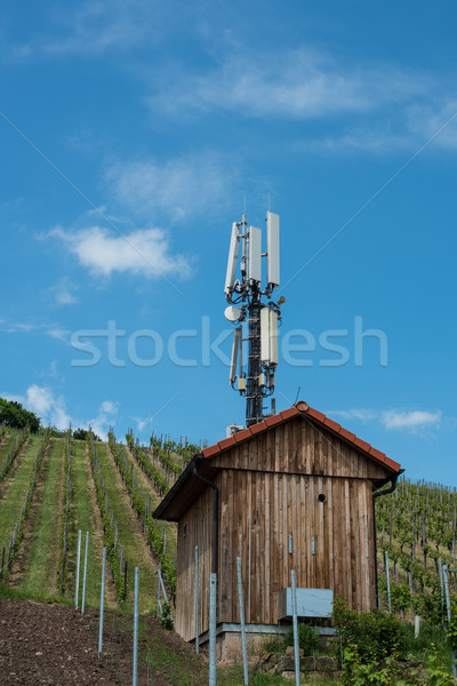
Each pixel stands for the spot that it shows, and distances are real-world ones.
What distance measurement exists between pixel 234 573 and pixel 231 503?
154 cm

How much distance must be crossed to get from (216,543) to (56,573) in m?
18.5

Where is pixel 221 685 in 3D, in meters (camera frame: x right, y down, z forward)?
(-0.14, 6.45, 13.90)

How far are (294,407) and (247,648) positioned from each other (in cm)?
543

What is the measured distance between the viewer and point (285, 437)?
17672 millimetres

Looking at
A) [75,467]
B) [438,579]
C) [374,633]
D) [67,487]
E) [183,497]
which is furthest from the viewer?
[75,467]

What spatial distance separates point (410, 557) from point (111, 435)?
3408 centimetres

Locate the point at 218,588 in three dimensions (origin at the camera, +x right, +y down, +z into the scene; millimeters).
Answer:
(-215, 5425, 16312)

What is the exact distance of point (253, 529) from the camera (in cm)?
1698

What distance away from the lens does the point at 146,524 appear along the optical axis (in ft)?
128

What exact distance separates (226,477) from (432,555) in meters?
24.3

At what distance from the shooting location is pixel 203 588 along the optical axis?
18.4 m

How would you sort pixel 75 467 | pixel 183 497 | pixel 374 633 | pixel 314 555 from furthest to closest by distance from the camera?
pixel 75 467 > pixel 183 497 > pixel 314 555 > pixel 374 633

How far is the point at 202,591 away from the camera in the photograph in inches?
727

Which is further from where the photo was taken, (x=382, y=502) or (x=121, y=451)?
(x=121, y=451)

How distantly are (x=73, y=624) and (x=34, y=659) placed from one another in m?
3.48

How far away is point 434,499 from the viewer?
173 ft

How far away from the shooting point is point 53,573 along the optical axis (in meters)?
32.8

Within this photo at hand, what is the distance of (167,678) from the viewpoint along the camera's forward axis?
14.5 metres

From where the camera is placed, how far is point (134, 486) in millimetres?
45844

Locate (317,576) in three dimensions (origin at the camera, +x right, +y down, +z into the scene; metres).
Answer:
(2.05, 5.41, 17.06)

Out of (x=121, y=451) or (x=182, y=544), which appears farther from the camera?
(x=121, y=451)

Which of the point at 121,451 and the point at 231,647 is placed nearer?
the point at 231,647
